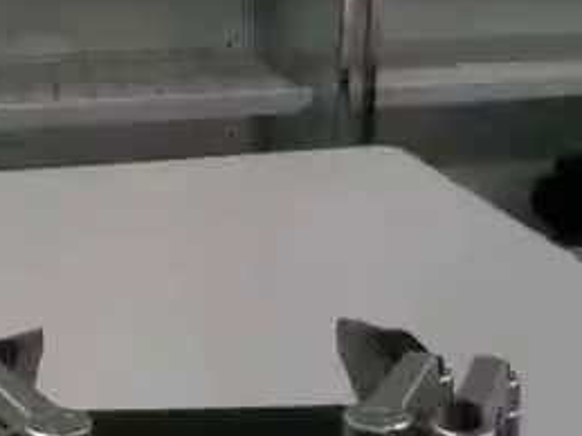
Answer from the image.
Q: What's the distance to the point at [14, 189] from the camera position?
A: It's 590 mm away.
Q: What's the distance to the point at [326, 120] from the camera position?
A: It's 1239 mm away.
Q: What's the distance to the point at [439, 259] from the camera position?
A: It's 501 mm away.
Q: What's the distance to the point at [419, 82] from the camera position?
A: It's 1344 mm away.
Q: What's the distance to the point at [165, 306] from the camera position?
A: It's 423 mm away.
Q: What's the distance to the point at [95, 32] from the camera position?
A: It's 1476 mm away.
